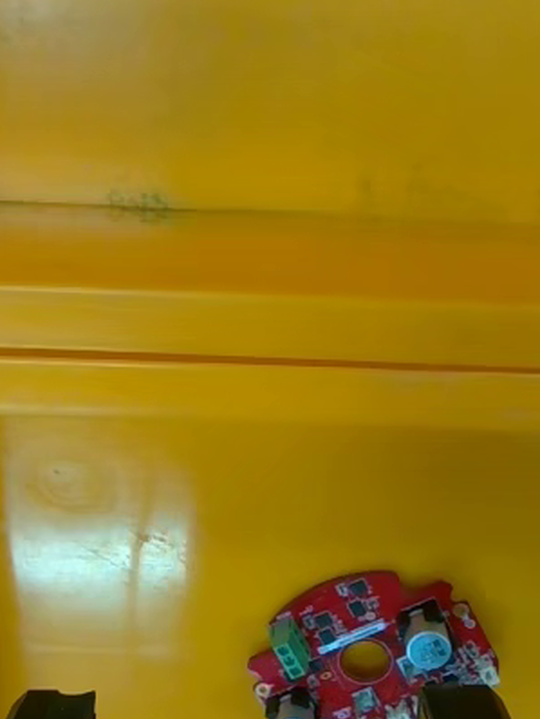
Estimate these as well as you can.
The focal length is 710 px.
> The spot at (138, 105) and the circuit board at (365, 669): which is further from the camera?
A) the circuit board at (365, 669)
B) the spot at (138, 105)
A
> How far is the spot at (410, 132) from where the picture was taken?
A) 11 cm
B) 20 cm
B
> Measure the spot at (223, 654) to the circuit board at (365, 669), straight line. Roughly is fine.
6 cm
> The spot at (223, 654): less than 50 cm from camera?
A) Yes
B) No
A
> How far away from the viewer does the spot at (112, 638) sit?
A) 16 cm
B) 9 cm
C) 28 cm
D) 5 cm
C
